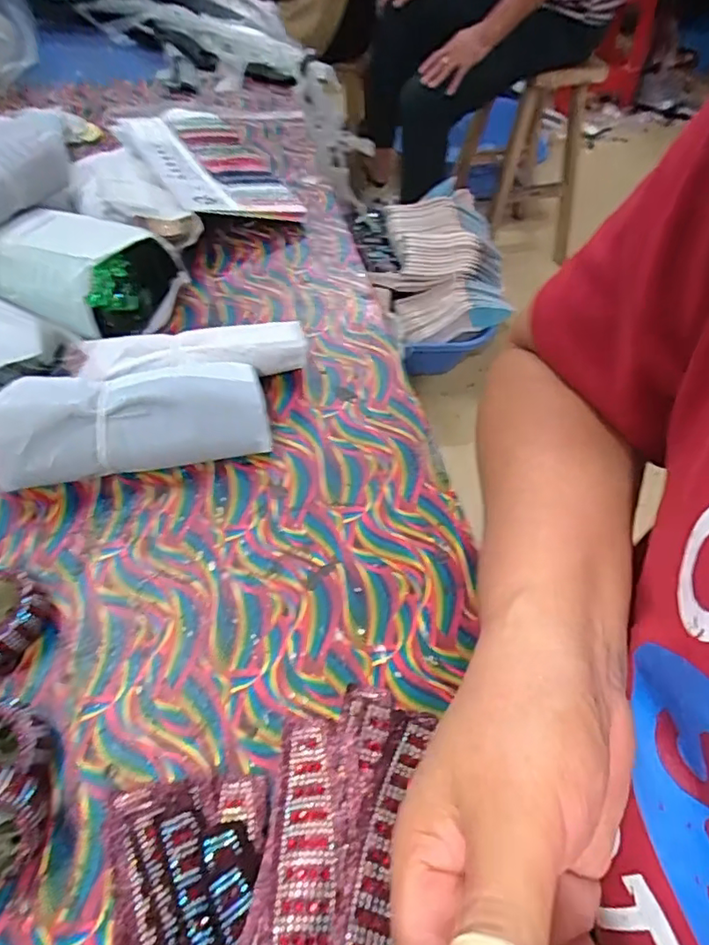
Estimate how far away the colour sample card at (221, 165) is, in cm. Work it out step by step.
Opposite edges: (116, 122), (302, 221)
Physical size ≈ 25.1 cm
Size in pixels = √((302 − 116)² + (221 − 122)²) = 211 px
Focal length ≈ 570 px
Depth = focal length × physical size ÷ size in pixels = 570 × 25.1 ÷ 211 = 67.8 cm
